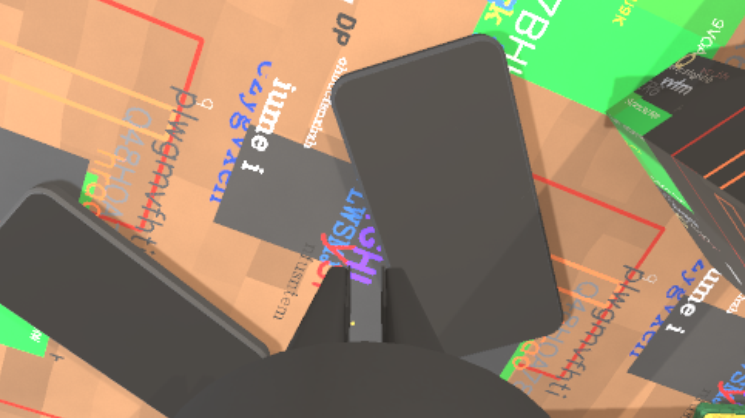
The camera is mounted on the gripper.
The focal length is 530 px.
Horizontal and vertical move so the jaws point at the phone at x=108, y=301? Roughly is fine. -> left by 0.12 m / down by 0.07 m
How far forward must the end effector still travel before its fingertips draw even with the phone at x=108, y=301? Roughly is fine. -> 0.09 m
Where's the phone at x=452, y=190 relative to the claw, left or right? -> right
